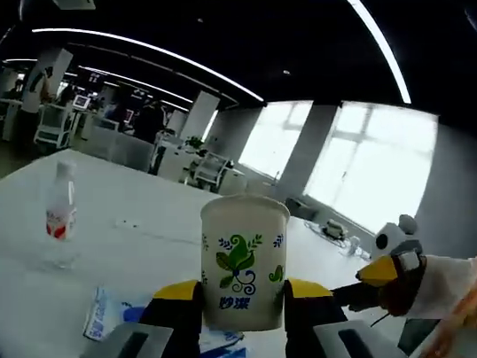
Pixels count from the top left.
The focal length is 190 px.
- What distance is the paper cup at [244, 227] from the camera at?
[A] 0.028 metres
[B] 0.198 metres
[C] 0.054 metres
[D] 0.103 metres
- D
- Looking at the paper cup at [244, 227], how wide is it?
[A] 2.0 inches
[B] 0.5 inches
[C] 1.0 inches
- A
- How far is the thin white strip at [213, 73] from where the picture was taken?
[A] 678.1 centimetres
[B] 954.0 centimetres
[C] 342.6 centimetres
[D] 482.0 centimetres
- C
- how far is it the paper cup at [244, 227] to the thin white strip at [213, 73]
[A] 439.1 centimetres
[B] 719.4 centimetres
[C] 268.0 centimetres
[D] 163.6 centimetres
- A
